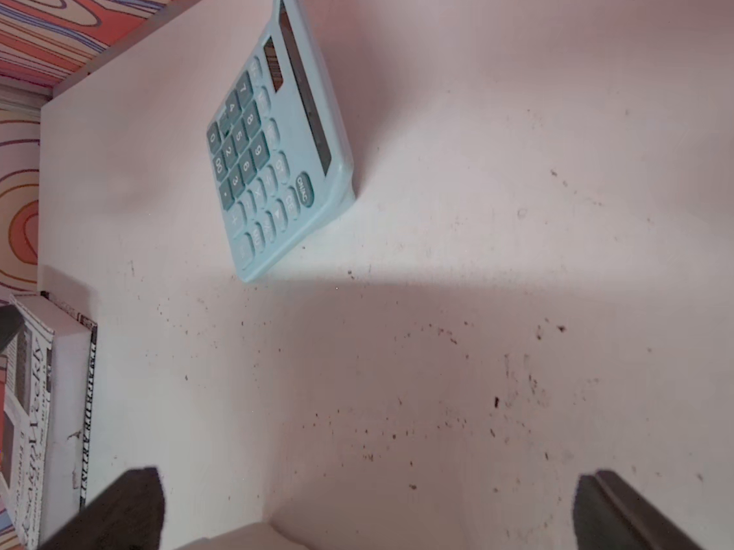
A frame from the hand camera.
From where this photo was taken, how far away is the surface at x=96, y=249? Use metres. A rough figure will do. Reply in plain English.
Maybe 0.49 meters.
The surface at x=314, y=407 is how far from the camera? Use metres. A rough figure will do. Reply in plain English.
0.28 meters or so.
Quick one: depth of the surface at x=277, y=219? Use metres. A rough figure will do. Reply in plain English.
Roughly 0.26 meters from the viewpoint.
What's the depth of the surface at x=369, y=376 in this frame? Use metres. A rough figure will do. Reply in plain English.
Around 0.25 meters.
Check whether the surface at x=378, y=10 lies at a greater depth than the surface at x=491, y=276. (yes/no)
Yes
